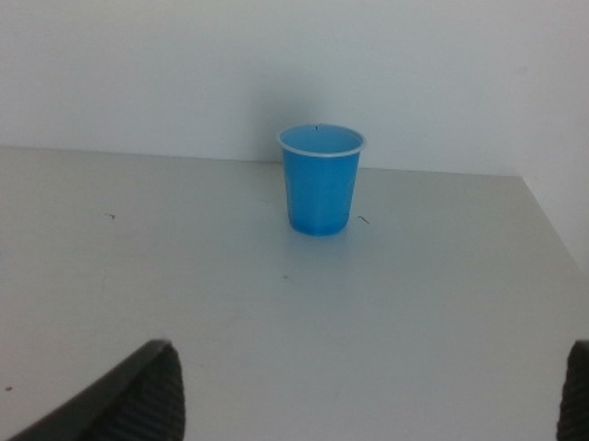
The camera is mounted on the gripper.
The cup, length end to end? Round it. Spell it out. ten centimetres
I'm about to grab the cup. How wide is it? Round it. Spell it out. six centimetres
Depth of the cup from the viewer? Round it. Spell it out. fifty centimetres
